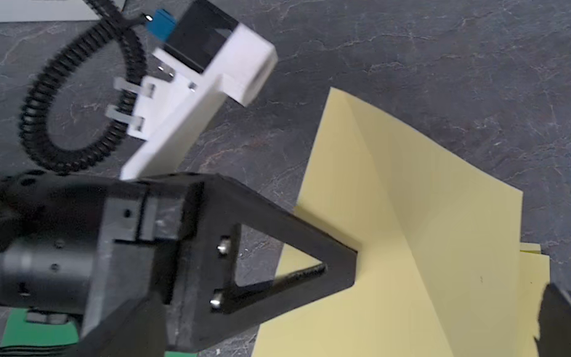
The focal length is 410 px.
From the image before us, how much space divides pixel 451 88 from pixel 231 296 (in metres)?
0.35

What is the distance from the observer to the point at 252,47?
8.08 inches

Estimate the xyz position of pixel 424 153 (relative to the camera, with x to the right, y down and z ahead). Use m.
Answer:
(0.079, -0.014, 0.226)

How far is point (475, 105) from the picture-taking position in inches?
17.27

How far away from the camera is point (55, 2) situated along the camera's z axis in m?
0.55

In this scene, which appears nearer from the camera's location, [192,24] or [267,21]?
[192,24]

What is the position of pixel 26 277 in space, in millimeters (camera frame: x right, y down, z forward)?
(-108, 36, 204)

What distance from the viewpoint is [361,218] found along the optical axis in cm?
21.6

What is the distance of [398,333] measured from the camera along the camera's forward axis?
0.21m

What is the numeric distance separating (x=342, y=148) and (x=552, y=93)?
34.7cm

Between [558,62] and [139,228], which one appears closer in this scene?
[139,228]

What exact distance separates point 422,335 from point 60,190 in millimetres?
179

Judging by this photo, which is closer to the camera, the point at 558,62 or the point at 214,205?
the point at 214,205

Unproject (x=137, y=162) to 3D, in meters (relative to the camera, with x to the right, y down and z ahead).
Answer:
(-0.063, -0.009, 0.194)

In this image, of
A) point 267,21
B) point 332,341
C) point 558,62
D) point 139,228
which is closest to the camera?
point 139,228

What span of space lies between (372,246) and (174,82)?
0.12 metres

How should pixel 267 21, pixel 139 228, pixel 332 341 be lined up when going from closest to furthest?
pixel 139 228
pixel 332 341
pixel 267 21

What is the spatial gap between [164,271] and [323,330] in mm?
78

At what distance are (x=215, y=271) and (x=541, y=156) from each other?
36.8 cm

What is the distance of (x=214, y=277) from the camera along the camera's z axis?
0.676 ft

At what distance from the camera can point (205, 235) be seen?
0.20m

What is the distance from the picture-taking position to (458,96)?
0.45 m

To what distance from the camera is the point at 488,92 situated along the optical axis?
43.9 centimetres
